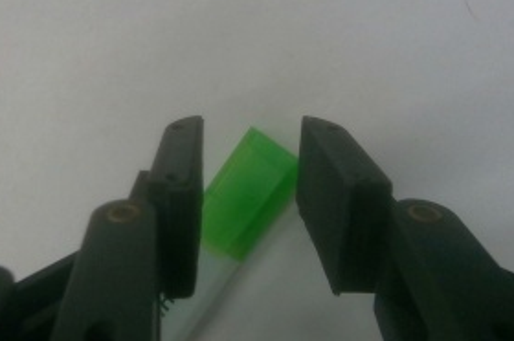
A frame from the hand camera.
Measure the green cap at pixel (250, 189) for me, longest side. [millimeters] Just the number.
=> 44
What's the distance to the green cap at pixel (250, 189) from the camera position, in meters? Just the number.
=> 0.143
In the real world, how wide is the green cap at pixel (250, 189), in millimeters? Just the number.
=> 26
